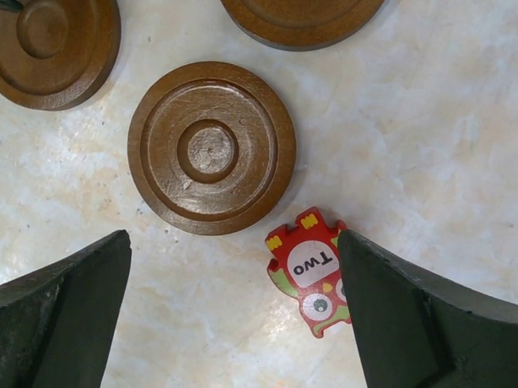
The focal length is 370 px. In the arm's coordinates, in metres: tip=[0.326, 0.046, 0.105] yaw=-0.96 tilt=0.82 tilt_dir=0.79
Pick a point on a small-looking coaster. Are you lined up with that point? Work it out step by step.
Small-looking coaster: pixel (299, 16)
Spot straight below the gripper: (259, 212)
Offset right in the picture ≈ 0.023 m
Offset up in the picture ≈ 0.116 m
Picture right, in the arm's axes = (cos(yaw), sin(yaw)) = (cos(-0.96), sin(-0.96)) = (0.574, -0.819)
Picture up, in the arm's axes = (-sin(yaw), cos(yaw)) = (0.819, 0.574)
Move = offset right × picture right + offset up × picture up = 0.023 × (0.574, -0.819) + 0.116 × (0.819, 0.574) = (0.108, 0.048) m
New position = tip + move = (0.326, 0.046) + (0.108, 0.048) = (0.434, 0.094) m
Distance to move = √(0.108² + 0.048²) = 0.118 m
Lined up (within 0.02 m)? 0.118 ≥ 0.02, so no
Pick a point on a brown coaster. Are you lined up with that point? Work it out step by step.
Brown coaster: pixel (212, 132)
Spot straight below the gripper: (259, 212)
Offset right in the picture ≈ -0.031 m
Offset up in the picture ≈ 0.050 m
Picture right, in the arm's axes = (cos(yaw), sin(yaw)) = (cos(-0.96), sin(-0.96)) = (0.574, -0.819)
Picture up, in the arm's axes = (-sin(yaw), cos(yaw)) = (0.819, 0.574)
Move = offset right × picture right + offset up × picture up = -0.031 × (0.574, -0.819) + 0.050 × (0.819, 0.574) = (0.023, 0.054) m
New position = tip + move = (0.326, 0.046) + (0.023, 0.054) = (0.349, 0.100) m
Distance to move = √(0.023² + 0.054²) = 0.059 m
Lined up (within 0.02 m)? 0.059 ≥ 0.02, so no
